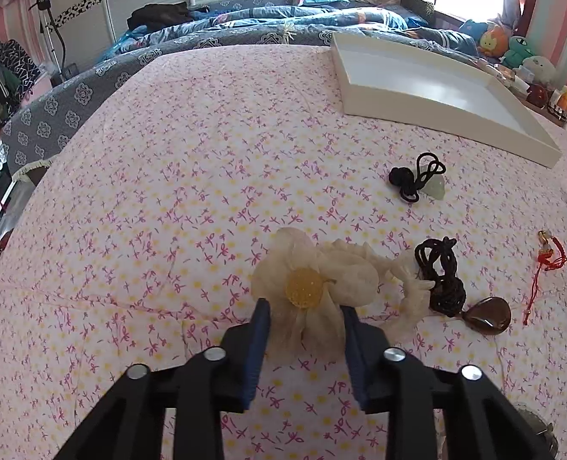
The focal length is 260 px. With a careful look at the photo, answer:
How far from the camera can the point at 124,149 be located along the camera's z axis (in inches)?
8.45

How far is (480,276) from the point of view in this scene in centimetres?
13.8

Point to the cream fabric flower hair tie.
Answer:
(316,285)

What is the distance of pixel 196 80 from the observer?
291 mm

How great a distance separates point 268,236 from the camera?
0.157m

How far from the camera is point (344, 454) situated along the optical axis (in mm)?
88

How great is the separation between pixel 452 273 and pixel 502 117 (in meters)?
0.358

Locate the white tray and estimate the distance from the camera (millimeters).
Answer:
(444, 94), 288 millimeters

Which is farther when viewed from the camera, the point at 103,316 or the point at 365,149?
the point at 365,149

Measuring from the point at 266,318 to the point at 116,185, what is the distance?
6.93 inches

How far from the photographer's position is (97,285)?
0.137 m

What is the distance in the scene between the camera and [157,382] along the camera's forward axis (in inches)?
2.54

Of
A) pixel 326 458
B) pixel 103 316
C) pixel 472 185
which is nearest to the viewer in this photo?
pixel 326 458

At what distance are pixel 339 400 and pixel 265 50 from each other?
1.501ft

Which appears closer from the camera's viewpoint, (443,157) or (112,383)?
(112,383)

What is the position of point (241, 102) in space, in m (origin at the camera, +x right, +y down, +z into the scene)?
(-0.045, -0.132, 0.247)

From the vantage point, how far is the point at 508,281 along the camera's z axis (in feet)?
0.439

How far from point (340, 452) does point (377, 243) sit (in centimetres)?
12.1

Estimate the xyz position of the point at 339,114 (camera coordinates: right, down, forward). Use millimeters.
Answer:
(53, -114, 235)
